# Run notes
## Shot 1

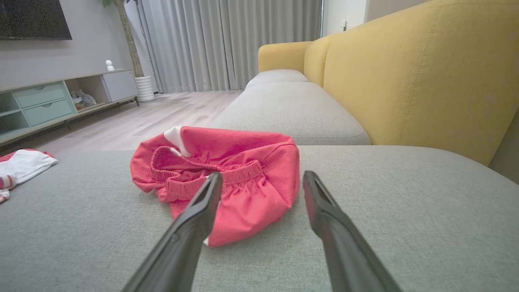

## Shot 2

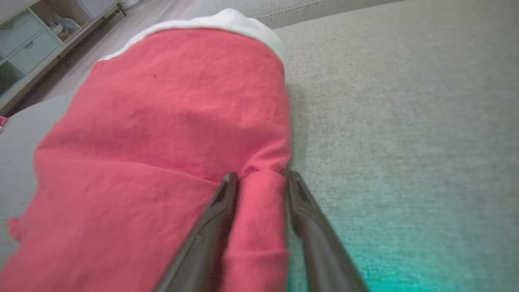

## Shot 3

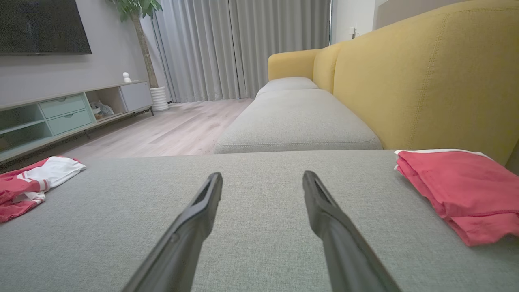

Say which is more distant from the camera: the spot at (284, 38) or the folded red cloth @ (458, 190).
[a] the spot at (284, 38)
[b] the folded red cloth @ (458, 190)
a
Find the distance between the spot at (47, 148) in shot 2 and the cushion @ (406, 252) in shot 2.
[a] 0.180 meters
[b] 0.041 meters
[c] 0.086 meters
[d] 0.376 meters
a
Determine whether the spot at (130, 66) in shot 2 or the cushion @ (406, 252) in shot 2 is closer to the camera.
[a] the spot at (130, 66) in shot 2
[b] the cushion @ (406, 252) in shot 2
b
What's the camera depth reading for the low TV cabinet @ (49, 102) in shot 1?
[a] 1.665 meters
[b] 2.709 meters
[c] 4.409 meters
a
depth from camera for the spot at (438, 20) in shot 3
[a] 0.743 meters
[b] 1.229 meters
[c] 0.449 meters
c
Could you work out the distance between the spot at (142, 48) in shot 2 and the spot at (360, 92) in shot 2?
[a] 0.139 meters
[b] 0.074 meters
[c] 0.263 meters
a
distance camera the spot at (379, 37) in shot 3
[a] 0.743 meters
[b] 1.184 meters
a
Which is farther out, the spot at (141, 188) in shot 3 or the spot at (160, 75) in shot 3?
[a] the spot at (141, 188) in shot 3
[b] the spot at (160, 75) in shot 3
b
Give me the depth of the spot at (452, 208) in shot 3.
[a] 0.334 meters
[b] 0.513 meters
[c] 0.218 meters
c
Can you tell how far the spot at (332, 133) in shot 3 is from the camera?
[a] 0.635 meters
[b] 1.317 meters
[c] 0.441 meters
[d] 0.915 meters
a
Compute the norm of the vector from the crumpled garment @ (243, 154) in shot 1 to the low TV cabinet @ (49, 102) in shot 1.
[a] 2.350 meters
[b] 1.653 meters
a
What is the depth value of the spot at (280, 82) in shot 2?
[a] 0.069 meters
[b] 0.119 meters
b
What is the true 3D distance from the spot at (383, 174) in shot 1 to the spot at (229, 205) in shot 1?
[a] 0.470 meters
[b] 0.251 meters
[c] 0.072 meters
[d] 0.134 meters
b
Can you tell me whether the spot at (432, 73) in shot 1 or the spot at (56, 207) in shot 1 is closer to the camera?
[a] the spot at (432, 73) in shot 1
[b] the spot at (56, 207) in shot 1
b
